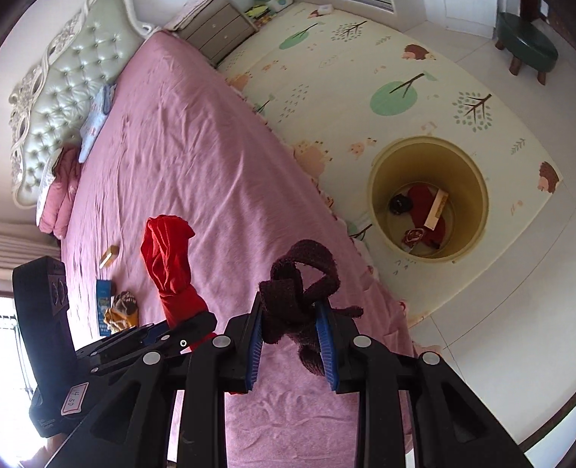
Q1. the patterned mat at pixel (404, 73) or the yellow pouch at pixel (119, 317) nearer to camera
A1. The yellow pouch

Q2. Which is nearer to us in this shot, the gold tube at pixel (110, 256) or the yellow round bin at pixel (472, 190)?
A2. The yellow round bin

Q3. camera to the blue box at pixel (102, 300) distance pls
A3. Roughly 45.4 centimetres

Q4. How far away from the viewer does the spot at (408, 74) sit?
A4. Roughly 69.2 centimetres

